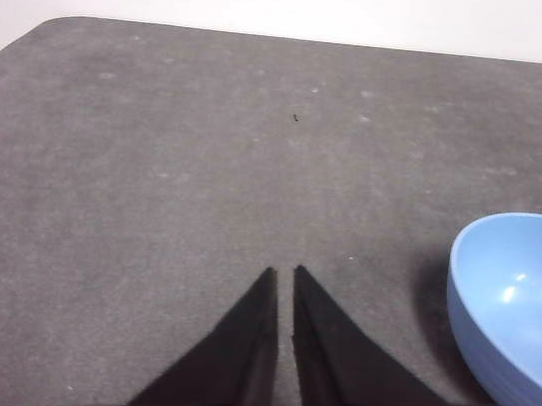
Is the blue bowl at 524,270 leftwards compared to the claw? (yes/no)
No

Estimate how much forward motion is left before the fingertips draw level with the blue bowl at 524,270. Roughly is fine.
Close to 14 centimeters.

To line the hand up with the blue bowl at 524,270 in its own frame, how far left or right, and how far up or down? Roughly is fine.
The gripper should go 14 centimeters right and 8 centimeters down.

